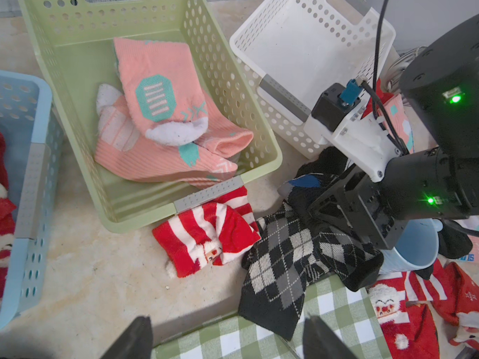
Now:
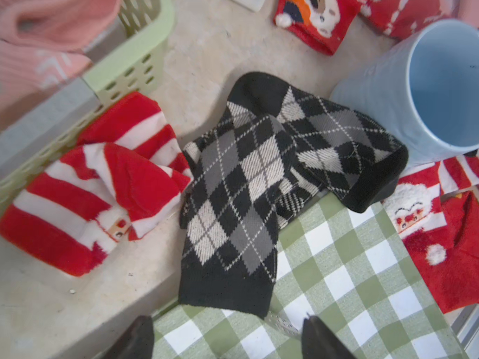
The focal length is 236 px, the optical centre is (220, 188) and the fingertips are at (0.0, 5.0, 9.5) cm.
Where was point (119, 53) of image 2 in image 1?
[256, 169]
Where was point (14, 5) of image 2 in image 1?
[218, 138]
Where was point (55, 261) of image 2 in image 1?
[175, 262]
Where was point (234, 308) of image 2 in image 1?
[271, 329]
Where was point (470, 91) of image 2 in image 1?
[420, 235]
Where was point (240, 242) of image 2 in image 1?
[282, 284]
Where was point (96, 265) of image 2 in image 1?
[190, 273]
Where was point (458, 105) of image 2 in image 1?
[414, 241]
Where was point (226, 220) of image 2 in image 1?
[277, 268]
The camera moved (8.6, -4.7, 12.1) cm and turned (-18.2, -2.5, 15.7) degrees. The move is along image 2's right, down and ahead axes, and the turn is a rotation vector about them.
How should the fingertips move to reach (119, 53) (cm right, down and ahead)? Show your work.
Match in image 1: (256, 169)
Lens distortion: small
With the camera's turn undone = (256, 169) rotated by (18.2, 2.5, -15.7) degrees = (252, 77)
Shift in x = 252 − 119 = 133 px
Pixels from centre = 252 − 220 = 32 px
Depth = (focal length × move right − pixels from centre × move ahead) / shift = (236 × 8.6 − 32 × 12.1) / 133 = (2029.6 − 387.2) / 133 = 1642.4 / 133 = 12.3 cm
Right of the camera ≈ -5.3 cm
Down from the camera ≈ -6.6 cm
From the fingertips = (right, down, depth) − fingertips = (-5.3, -6.6, 12.3) − (0.0, 5.0, 9.5) = (-5.3, -11.6, 2.8) cm
If I closed now, would that point be between the fingertips? no
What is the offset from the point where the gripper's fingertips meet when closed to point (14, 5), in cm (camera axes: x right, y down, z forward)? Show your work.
Match in image 1: (218, 138)
Lens distortion: small
With the camera's turn undone = (218, 138) rotated by (18.2, 2.5, -15.7) degrees = (202, 53)
Shift in x = 202 − 14 = 188 px
Pixels from centre = 202 − 220 = -18 px
Depth = (focal length × move right − pixels from centre × move ahead) / shift = (236 × 8.6 − (-18) × 12.1) / 188 = (2029.6 − (-217.8)) / 188 = 2247.4 / 188 = 12.0 cm
Right of the camera ≈ -10.5 cm
Down from the camera ≈ -8.7 cm
From the fingertips = (right, down, depth) − fingertips = (-10.5, -8.7, 12.0) − (0.0, 5.0, 9.5) = (-10.5, -13.7, 2.5) cm
If I closed now, would that point be between the fingertips? no
